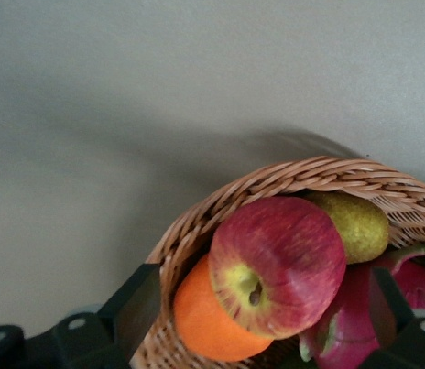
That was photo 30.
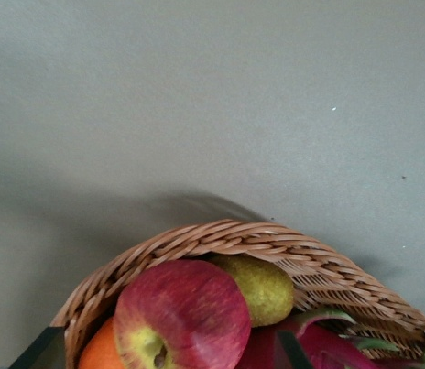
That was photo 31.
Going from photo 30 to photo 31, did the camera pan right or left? right
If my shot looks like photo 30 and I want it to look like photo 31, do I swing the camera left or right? right
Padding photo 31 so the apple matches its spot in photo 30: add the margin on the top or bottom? bottom
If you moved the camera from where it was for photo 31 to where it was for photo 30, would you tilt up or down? down
